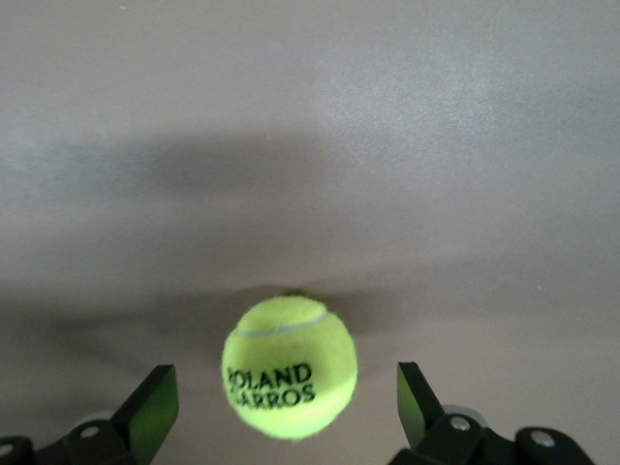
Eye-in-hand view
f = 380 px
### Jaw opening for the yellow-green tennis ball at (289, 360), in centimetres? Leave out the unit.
6.3

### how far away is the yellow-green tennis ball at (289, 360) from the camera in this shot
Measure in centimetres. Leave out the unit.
16.3

